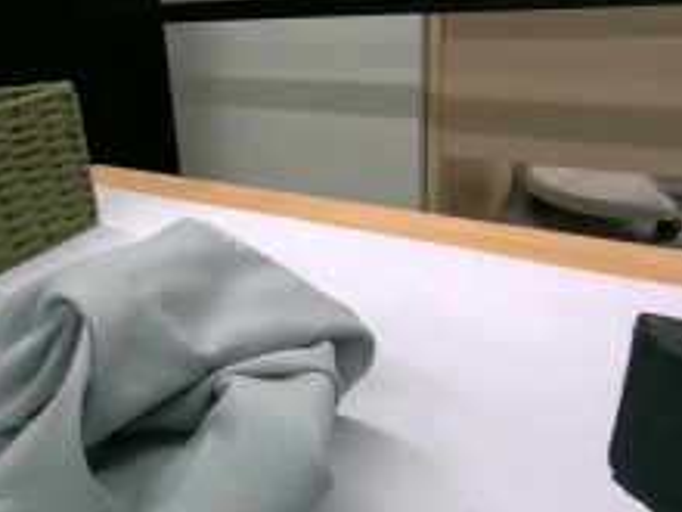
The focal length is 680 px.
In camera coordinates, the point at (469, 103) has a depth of 1.510 m.
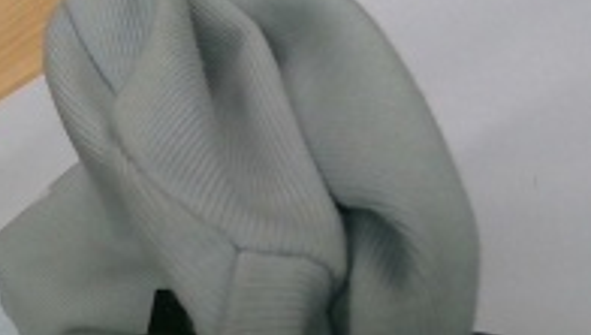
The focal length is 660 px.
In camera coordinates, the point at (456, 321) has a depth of 0.071 m.
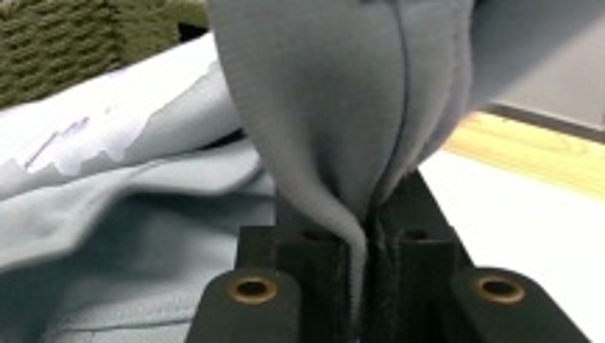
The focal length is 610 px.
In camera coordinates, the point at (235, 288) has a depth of 0.073 m.
